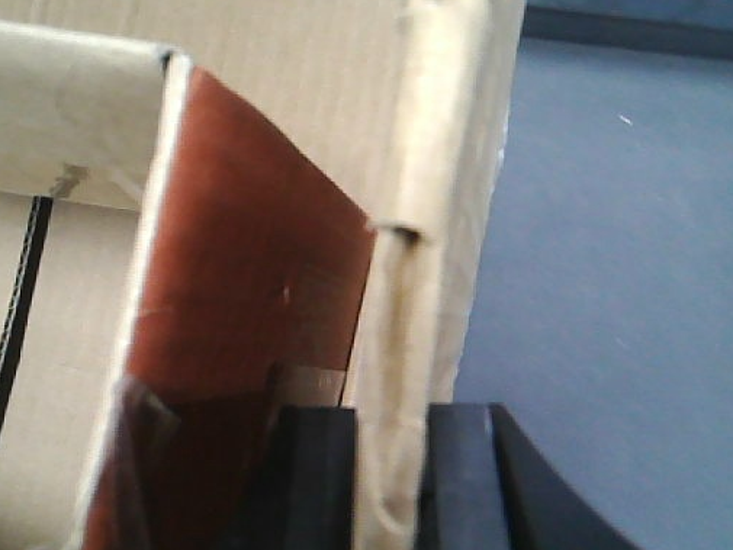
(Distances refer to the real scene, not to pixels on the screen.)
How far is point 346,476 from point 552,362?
1.607 feet

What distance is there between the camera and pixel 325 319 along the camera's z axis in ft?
0.591

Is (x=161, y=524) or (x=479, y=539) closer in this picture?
(x=479, y=539)

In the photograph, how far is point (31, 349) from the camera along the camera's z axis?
27.5 centimetres

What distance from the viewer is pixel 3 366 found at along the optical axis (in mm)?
275

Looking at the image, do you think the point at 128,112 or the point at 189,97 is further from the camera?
the point at 128,112

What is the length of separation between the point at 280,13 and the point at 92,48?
0.166 meters

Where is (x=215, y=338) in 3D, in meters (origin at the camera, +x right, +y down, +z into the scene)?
(-0.026, 0.011, 0.123)

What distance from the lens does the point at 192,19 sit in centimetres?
28.5

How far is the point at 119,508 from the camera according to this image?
0.107 metres

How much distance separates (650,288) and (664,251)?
39 mm

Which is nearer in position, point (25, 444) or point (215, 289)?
point (215, 289)

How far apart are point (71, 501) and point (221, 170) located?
0.646ft

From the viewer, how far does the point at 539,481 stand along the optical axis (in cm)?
8.6

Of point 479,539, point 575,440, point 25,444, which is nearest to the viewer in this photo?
point 479,539

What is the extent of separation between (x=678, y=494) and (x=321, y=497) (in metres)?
0.484

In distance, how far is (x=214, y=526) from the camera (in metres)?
0.138

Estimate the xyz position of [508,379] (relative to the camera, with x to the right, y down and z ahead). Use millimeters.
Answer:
(111, 81, 555)

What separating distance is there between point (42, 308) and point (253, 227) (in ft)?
0.586

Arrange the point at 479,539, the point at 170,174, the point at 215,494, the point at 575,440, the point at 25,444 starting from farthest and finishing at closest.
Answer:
the point at 575,440
the point at 25,444
the point at 215,494
the point at 170,174
the point at 479,539

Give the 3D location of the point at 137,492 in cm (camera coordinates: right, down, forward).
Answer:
(-3.4, 3.3, 10.9)

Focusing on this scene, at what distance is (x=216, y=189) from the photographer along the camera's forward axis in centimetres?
11.9

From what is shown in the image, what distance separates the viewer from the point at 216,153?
11.8 cm
